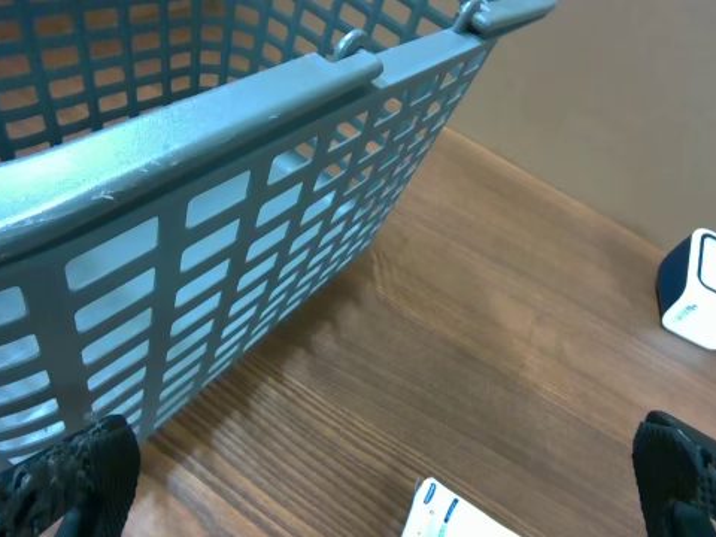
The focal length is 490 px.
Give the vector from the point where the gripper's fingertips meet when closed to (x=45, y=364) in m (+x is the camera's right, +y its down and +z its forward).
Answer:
(-0.090, -0.008, 0.041)

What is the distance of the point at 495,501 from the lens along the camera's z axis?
363mm

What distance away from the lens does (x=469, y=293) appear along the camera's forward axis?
0.505 meters

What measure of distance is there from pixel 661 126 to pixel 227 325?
0.609 metres

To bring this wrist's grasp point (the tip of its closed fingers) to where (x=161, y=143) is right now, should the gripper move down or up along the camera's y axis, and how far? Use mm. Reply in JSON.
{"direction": "up", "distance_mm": 58}

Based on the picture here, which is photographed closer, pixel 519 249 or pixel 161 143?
pixel 161 143

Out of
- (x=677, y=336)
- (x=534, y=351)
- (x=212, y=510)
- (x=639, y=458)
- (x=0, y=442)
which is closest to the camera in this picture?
(x=639, y=458)

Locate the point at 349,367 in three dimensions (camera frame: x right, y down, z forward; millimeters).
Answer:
(-6, 83, 405)

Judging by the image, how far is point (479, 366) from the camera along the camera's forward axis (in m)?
0.446

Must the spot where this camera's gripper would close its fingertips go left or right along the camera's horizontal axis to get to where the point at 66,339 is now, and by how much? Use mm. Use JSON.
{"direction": "left", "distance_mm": 83}

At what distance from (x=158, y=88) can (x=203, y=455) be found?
1.169 ft

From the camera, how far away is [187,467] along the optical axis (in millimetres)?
321

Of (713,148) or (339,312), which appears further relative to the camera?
(713,148)

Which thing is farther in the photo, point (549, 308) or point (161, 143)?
point (549, 308)

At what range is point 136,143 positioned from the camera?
94mm

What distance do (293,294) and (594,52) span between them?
20.05 inches

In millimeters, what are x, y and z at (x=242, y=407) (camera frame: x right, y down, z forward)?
(-84, 102, 357)

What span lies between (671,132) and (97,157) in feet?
2.277

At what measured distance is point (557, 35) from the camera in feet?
1.930

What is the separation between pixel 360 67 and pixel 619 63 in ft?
1.896

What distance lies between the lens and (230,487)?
1.052 ft

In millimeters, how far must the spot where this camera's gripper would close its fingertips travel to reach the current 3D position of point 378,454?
288

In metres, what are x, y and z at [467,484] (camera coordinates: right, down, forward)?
(0.085, 0.166, 0.367)

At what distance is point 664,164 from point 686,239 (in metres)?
0.112

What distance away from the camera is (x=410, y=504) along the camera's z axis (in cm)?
34.4

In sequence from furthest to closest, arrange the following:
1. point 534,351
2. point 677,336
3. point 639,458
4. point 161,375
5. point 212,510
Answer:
point 677,336 > point 534,351 > point 212,510 > point 161,375 > point 639,458

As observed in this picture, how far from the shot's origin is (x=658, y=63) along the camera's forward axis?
0.557 meters
